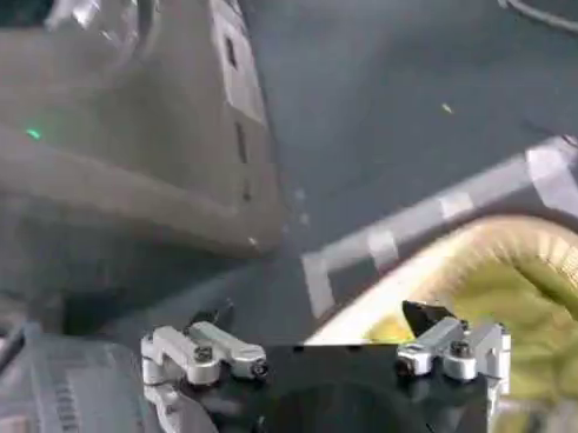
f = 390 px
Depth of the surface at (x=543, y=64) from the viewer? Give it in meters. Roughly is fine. 0.45 m.
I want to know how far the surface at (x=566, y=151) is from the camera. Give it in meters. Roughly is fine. 0.42 m.
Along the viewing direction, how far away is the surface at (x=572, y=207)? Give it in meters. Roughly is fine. 0.40 m.
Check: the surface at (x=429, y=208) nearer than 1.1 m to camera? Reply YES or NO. YES.
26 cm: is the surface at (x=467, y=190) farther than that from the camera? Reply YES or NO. YES.
